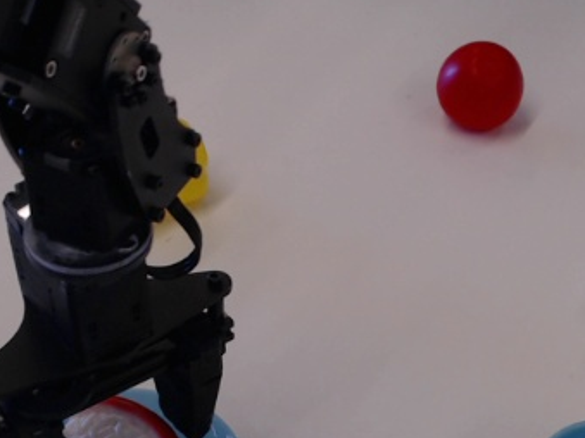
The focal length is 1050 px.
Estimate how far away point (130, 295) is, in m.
0.340
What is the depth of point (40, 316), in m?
0.364
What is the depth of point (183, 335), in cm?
38.2
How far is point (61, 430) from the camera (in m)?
0.356
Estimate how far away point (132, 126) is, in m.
0.284
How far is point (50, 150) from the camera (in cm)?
29.9
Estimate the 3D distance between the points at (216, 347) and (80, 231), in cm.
8.3
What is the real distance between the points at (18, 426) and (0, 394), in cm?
1.5
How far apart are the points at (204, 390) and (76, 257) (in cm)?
9.1
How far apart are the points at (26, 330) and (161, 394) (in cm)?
7.3
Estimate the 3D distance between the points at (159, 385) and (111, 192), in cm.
12.7
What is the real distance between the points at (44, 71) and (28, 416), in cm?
14.0
